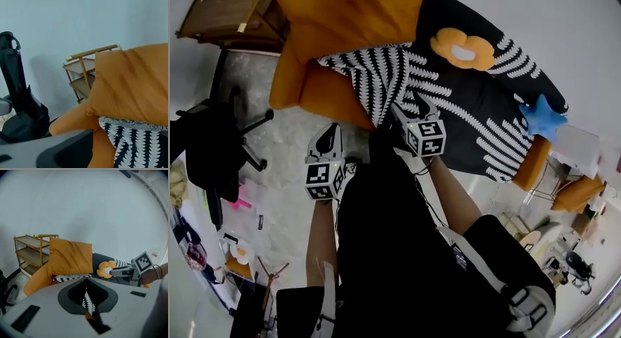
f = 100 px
In this image, is point x=143, y=38 over 41in away from the camera? Yes or no? No.
How far into the scene is point x=49, y=70, counting from the camera? I need it in inches. 51.9
From the camera's point of view, which is nearer: point x=85, y=17 or point x=134, y=42? point x=134, y=42
Let me know the depth of point x=99, y=84. I need it in inches. 20.1
Estimate the true distance between point x=49, y=70 and point x=105, y=162. I need it in inches. 46.1
